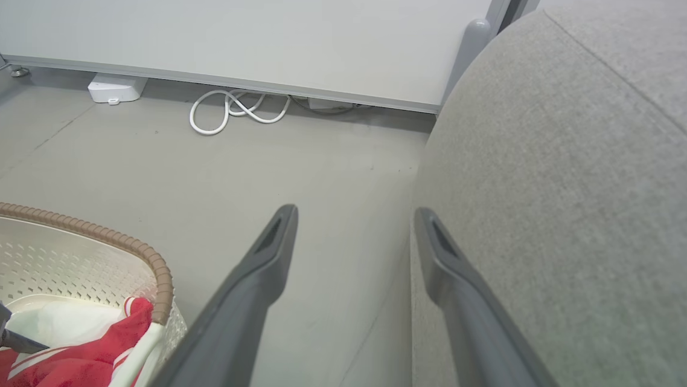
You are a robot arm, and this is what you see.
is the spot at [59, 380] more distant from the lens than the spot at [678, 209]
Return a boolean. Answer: True
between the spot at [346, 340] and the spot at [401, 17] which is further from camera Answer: Between the spot at [346, 340] and the spot at [401, 17], the more distant from the lens is the spot at [401, 17].
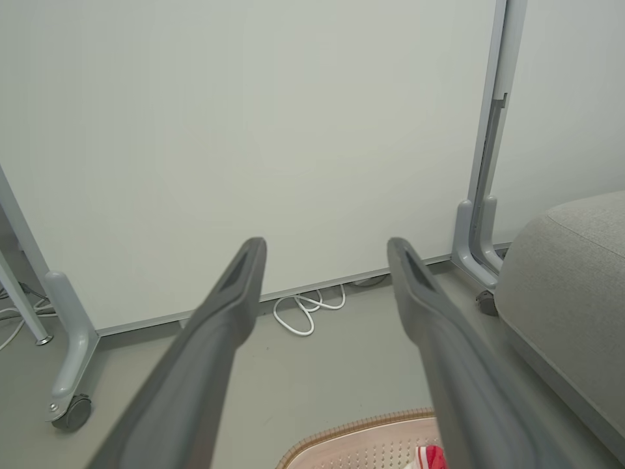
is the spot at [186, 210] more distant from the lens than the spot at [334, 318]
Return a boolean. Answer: False
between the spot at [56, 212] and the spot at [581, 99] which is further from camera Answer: Between the spot at [56, 212] and the spot at [581, 99], the more distant from the lens is the spot at [581, 99].
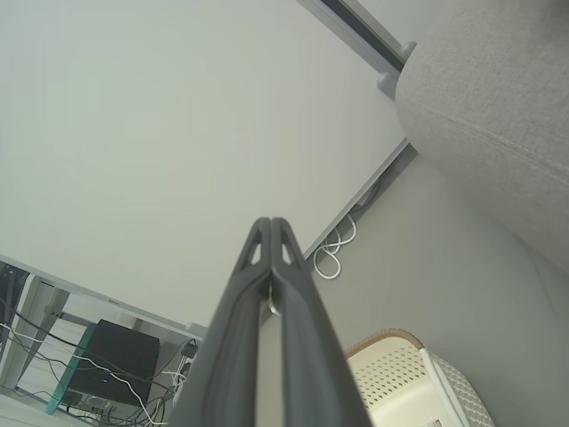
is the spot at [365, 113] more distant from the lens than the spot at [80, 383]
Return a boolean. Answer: False
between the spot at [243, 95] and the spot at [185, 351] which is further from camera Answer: Between the spot at [243, 95] and the spot at [185, 351], the more distant from the lens is the spot at [185, 351].
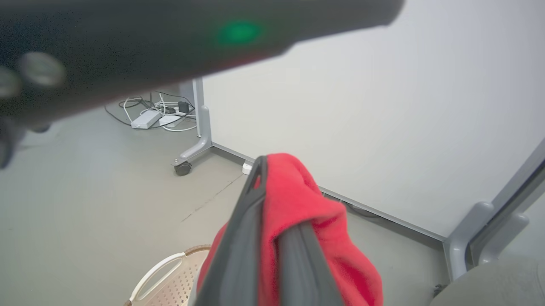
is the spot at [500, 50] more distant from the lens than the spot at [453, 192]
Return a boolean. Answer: False
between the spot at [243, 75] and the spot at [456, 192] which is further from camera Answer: Between the spot at [243, 75] and the spot at [456, 192], the more distant from the lens is the spot at [243, 75].
